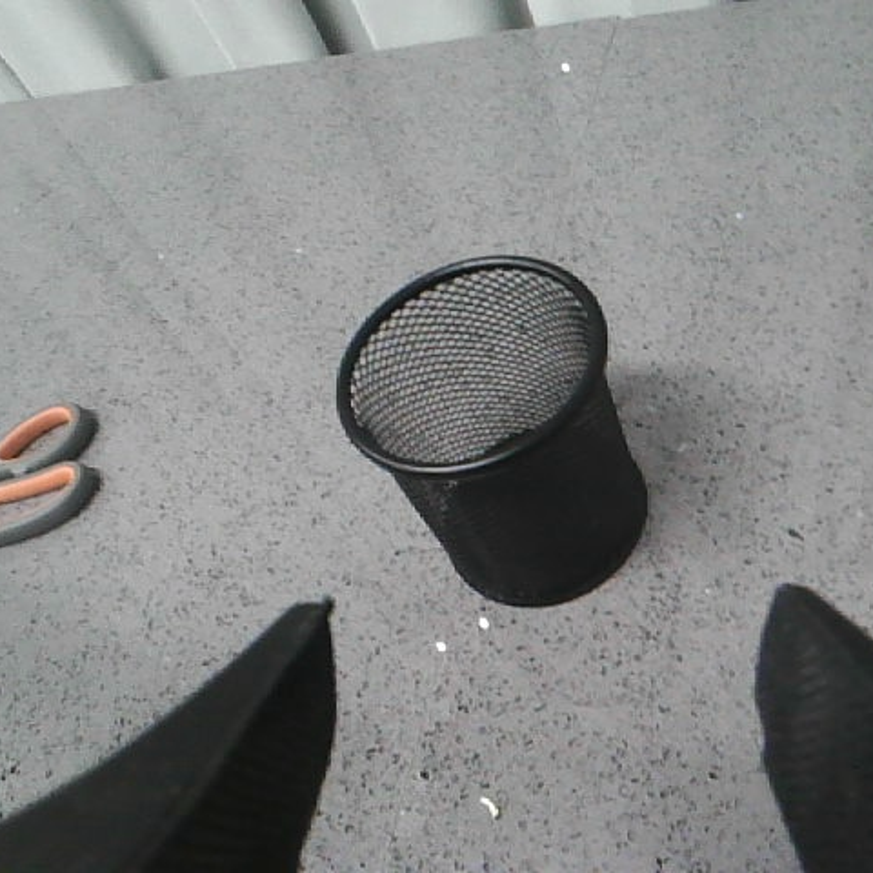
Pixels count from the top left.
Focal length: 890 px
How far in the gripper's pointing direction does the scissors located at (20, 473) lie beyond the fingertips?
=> 308 mm from the fingertips.
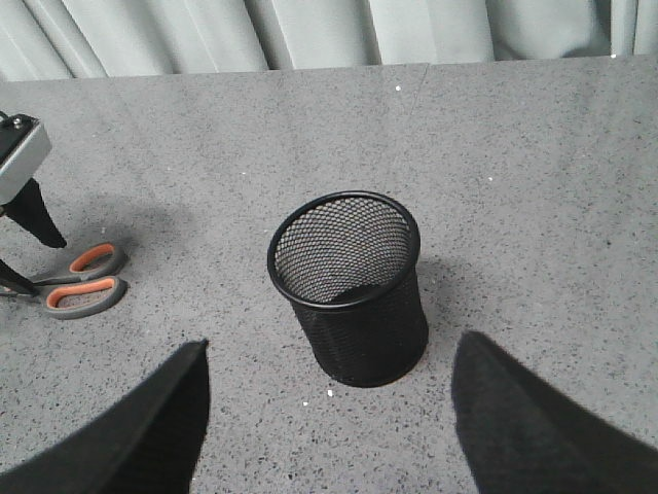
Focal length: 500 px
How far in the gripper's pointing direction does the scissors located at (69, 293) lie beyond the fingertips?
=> 303 mm from the fingertips.
